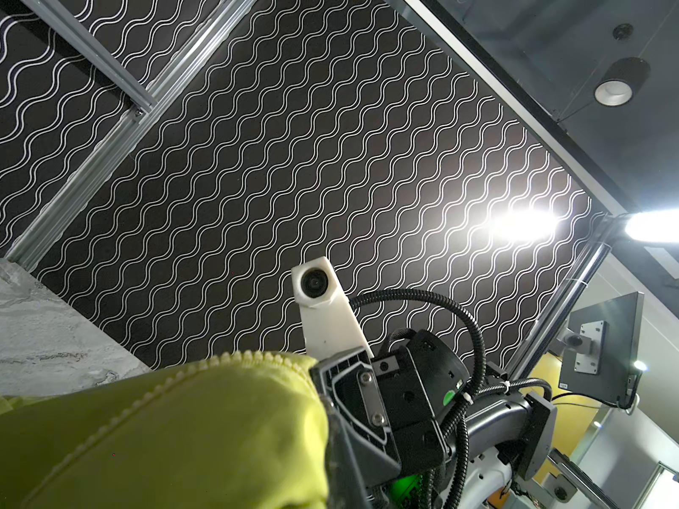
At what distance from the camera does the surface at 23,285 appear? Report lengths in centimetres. ~47.1 cm.
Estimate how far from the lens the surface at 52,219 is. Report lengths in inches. ~20.0 in.
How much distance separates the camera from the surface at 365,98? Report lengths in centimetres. ~60.4 cm.
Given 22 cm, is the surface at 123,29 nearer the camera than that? No.
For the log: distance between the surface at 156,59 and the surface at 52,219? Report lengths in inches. ~13.7 in.
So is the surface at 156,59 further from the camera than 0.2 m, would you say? Yes.
